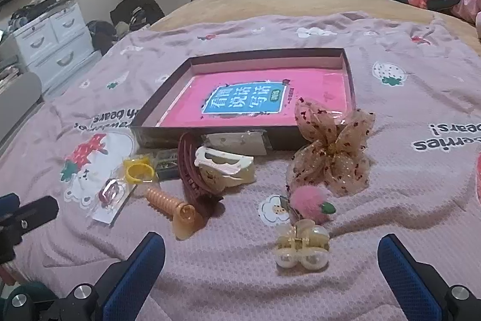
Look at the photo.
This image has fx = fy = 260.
**Turn the picture a full 360 degrees. Is the pink pompom now to the right or left of the pearly clip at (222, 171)?**
Right.

**Of the dotted gauze bow or the pearly clip, which one would someone be wrong to call the one on the right in this photo?**
The pearly clip.

